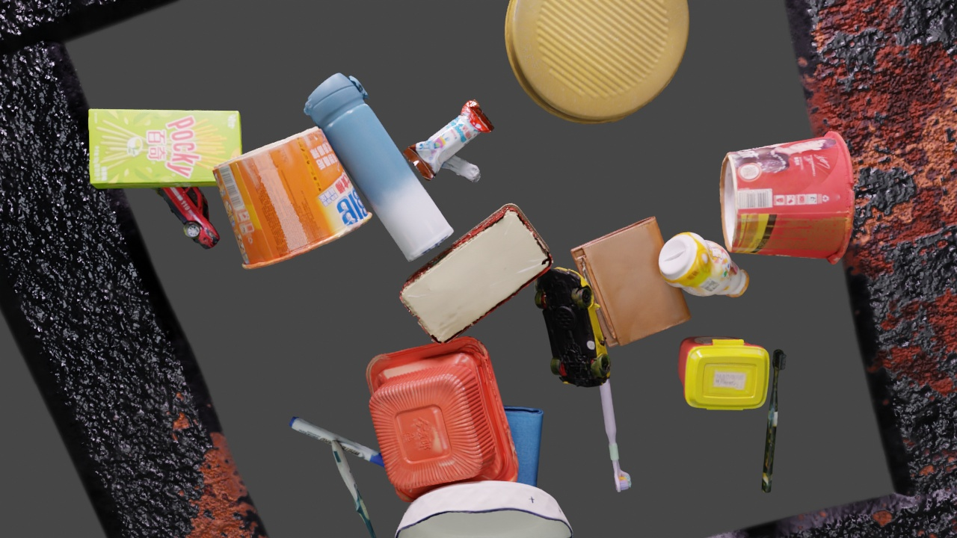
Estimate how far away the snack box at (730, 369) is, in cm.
79.6
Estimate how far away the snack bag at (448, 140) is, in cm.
77.8
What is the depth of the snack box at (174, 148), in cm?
76.7
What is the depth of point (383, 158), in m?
0.742
